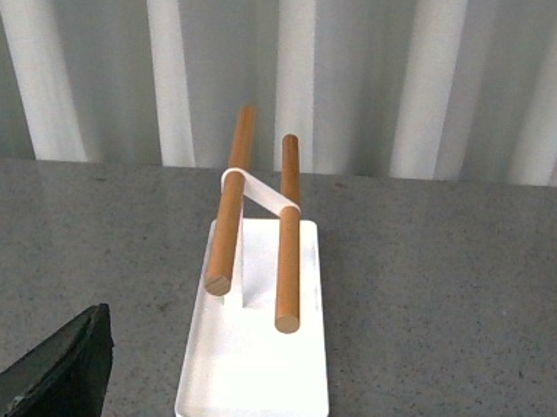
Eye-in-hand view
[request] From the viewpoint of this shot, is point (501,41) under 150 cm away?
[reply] Yes.
